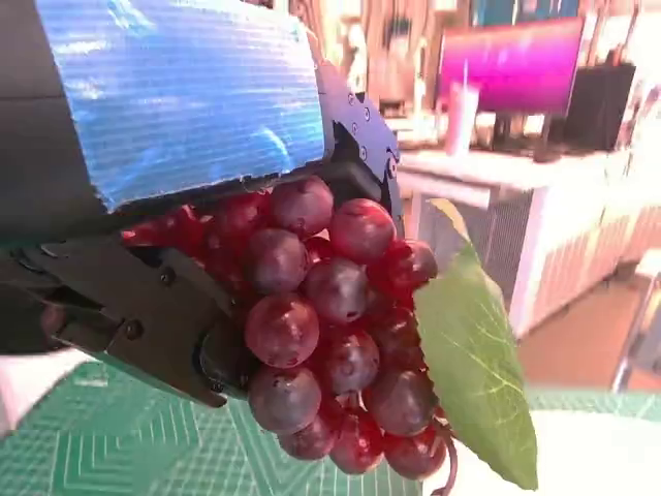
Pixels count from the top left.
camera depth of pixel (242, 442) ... 34.0 centimetres.
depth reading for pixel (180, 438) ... 34.0 centimetres.
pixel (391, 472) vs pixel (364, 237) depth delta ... 21.2 centimetres.
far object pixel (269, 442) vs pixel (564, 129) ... Pixel (564, 129).
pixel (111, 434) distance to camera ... 33.9 centimetres.
